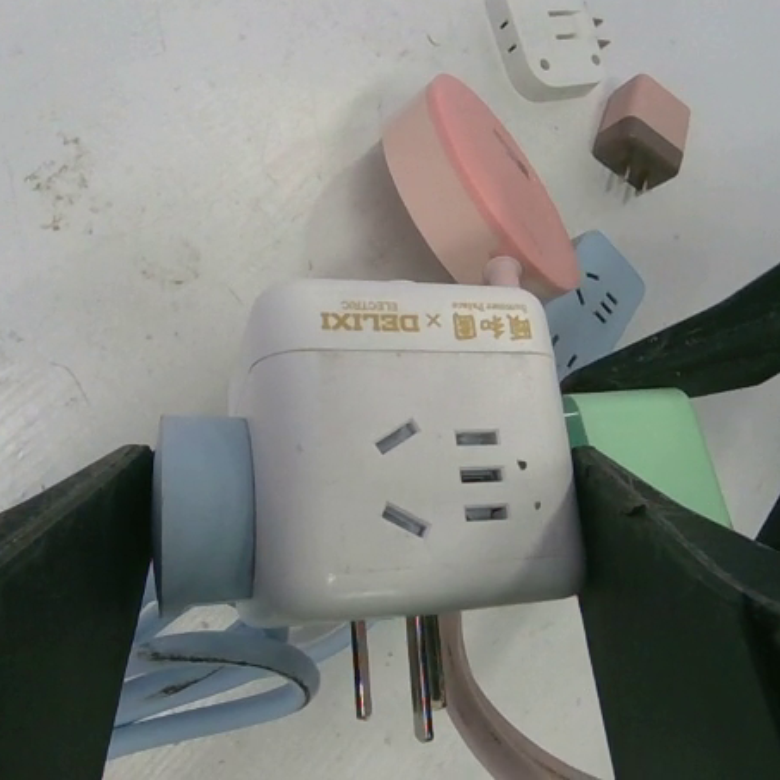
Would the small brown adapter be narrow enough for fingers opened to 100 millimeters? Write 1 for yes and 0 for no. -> 1
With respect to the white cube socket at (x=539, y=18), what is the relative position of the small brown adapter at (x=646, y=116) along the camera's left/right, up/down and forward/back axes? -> 57 millimeters to the right / 47 millimeters down / 8 millimeters forward
